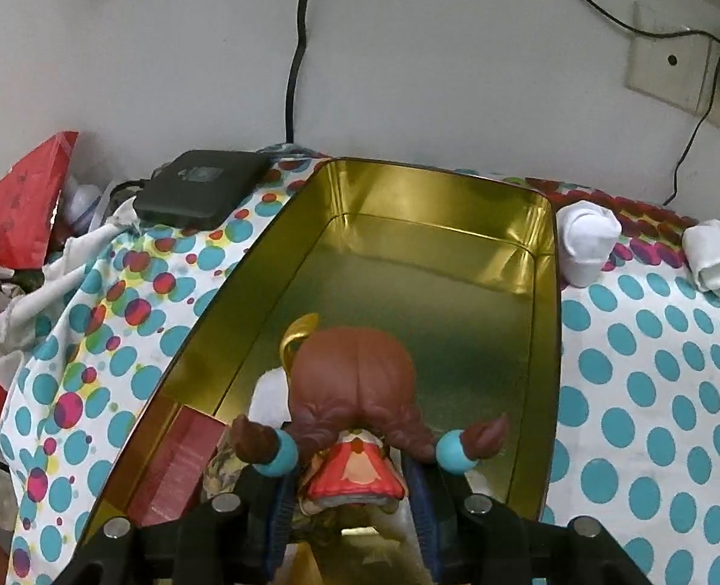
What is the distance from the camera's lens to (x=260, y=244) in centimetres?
19.1

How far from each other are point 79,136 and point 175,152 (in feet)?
0.514

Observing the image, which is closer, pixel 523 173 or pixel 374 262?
pixel 374 262

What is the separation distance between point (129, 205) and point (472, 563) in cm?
37.7

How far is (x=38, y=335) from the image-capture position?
23.9 cm

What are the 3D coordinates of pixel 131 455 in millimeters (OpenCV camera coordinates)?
(-96, 66, 122)

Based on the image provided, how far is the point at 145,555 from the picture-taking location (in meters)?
0.055

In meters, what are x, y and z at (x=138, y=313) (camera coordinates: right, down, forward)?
(-0.161, 0.012, 0.234)

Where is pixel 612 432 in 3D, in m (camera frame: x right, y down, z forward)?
(0.138, 0.071, 0.156)

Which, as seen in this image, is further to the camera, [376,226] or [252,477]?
[376,226]

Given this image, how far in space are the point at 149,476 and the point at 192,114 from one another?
345mm

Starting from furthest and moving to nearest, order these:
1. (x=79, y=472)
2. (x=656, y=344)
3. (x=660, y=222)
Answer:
1. (x=660, y=222)
2. (x=656, y=344)
3. (x=79, y=472)

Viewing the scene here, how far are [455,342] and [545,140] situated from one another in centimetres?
22.4

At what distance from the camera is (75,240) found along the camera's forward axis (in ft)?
0.850

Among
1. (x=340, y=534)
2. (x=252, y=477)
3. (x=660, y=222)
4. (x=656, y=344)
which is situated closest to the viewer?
(x=252, y=477)

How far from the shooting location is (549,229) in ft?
0.638

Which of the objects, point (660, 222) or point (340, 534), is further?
point (660, 222)

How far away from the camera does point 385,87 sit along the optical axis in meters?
0.287

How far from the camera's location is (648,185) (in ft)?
0.927

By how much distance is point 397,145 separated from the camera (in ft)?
1.078

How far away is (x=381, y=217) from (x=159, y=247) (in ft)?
0.586

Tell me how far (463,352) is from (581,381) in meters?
0.073

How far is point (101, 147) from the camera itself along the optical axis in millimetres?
358
